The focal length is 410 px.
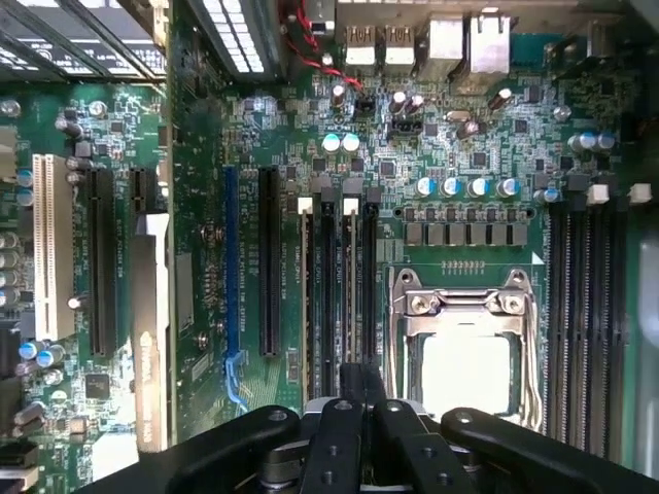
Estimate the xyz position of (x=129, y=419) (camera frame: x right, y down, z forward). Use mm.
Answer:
(-100, 84, 201)

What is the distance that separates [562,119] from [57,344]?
0.275m

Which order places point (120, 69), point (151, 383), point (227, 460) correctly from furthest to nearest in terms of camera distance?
point (120, 69), point (151, 383), point (227, 460)

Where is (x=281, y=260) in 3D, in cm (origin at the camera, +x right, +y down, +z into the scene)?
(-2.3, 0.5, 20.0)

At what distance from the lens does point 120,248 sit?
19.8 cm

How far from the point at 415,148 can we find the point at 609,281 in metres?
0.119

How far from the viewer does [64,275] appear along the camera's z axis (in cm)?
19.0

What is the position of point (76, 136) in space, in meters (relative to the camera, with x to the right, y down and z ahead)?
(-0.123, -0.056, 0.195)

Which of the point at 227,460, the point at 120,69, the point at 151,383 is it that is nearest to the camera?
the point at 227,460

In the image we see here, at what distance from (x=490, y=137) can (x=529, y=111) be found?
0.024 meters

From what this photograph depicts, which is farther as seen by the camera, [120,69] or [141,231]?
[120,69]

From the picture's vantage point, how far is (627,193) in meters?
0.202

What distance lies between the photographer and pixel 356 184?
197 millimetres

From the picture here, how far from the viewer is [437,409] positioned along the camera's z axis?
19.7 cm

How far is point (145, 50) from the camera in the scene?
0.169 meters

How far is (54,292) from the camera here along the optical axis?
0.603 ft

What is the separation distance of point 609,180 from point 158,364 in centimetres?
22.0

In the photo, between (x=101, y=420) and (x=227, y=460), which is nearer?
(x=227, y=460)

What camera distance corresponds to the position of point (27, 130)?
0.195m

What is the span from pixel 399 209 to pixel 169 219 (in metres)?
0.112

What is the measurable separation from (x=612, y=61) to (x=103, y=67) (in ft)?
0.803

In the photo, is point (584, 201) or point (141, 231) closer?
point (141, 231)

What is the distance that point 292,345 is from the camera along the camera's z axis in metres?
0.202
